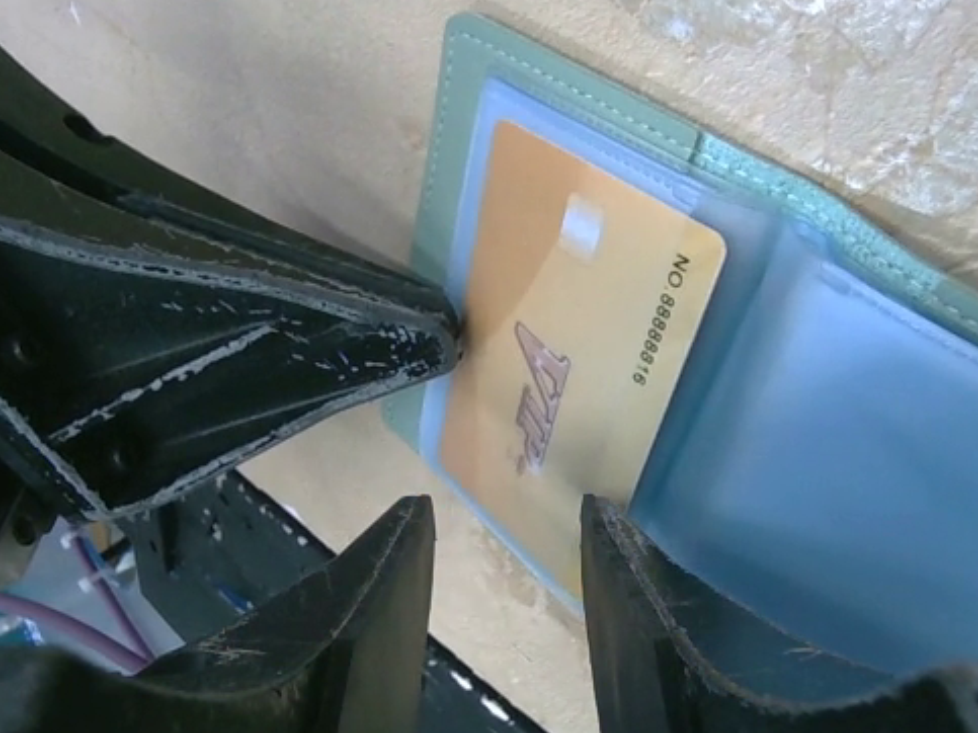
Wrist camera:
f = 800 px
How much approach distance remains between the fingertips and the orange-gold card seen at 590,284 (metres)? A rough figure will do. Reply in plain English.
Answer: Looks like 0.03m.
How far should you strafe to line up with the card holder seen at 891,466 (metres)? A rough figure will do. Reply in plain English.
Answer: About 0.06m right, I think.
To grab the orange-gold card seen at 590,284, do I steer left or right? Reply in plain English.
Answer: Looks like right.
